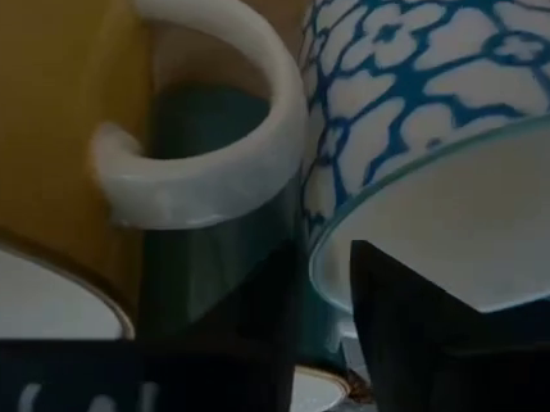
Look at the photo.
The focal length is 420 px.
Input: Starting from the centre of the picture, which direction leads away from the white handle near (190, 191), right or left?
Output: right
Input: If the white handle near (190, 191)'s image x-coordinate (increasing rightward) were mistakenly reported using the blue-patterned mug near (432, 137)'s, would the value be too small or too large?
Output: too large
